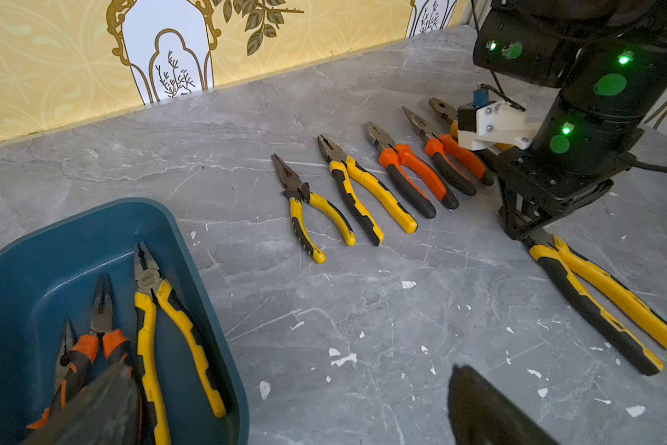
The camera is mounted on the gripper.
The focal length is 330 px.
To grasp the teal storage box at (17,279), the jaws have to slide left.
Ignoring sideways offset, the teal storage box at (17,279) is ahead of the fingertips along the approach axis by 16.4 cm.
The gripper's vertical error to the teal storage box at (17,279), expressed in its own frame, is 10.2 cm down.
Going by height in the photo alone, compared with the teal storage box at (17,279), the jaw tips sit lower.
